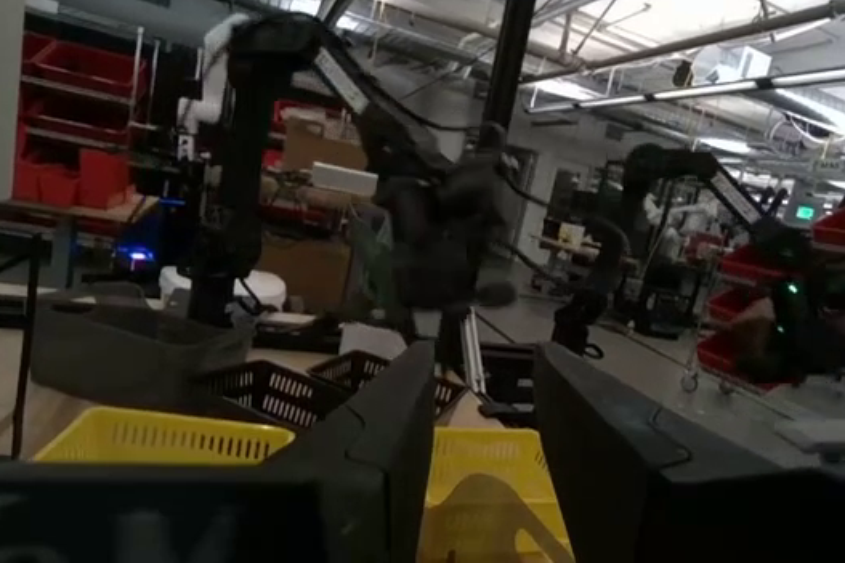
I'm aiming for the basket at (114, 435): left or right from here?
left

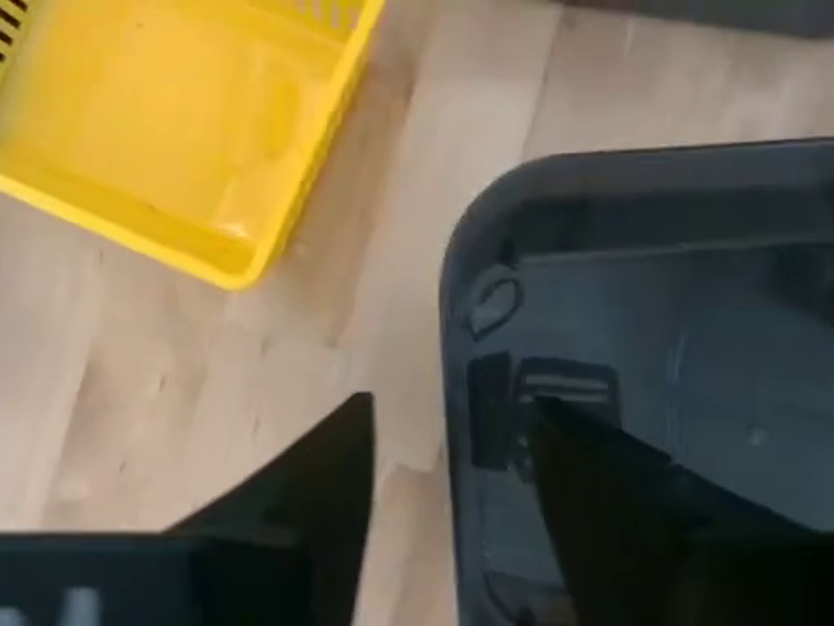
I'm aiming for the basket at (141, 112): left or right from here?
left

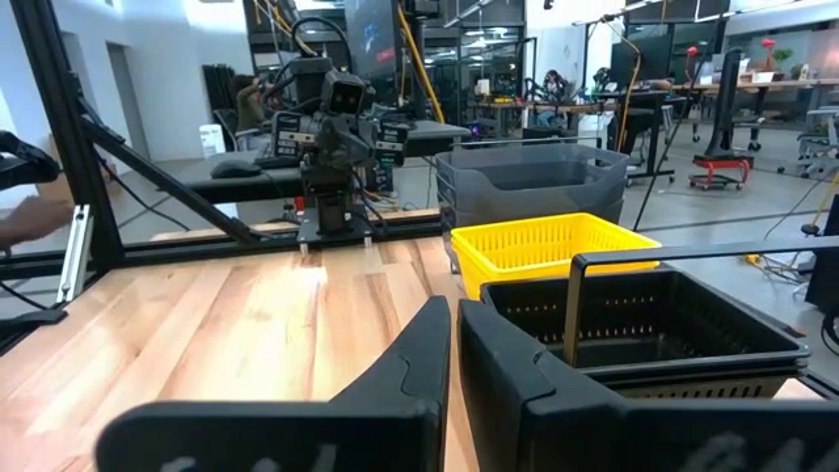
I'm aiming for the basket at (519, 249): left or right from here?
right

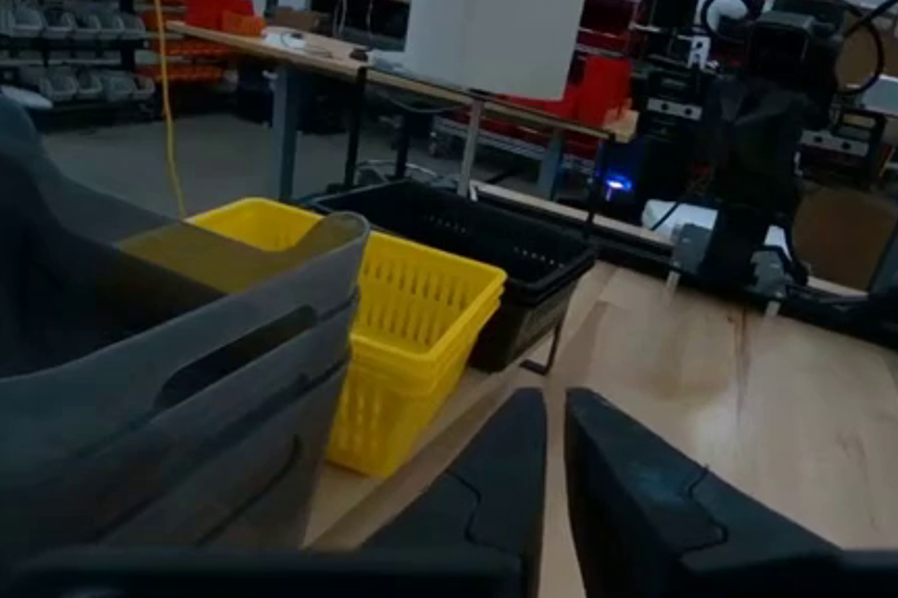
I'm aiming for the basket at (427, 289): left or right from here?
left

